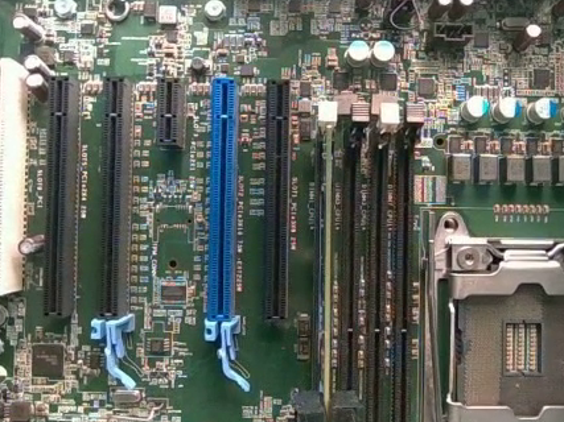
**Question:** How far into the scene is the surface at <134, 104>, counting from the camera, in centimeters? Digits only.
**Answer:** 20.4

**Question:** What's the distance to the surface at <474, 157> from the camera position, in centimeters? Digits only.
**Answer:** 19.9

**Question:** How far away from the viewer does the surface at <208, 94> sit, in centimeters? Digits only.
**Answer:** 20.4

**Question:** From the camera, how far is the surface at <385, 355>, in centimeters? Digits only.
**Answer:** 19.8

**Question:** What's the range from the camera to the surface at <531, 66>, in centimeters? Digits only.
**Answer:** 20.2

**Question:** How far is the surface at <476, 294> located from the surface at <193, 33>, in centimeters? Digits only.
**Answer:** 14.8

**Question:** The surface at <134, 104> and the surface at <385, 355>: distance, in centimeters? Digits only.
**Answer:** 13.7

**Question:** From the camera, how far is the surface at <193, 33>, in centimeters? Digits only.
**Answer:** 20.5

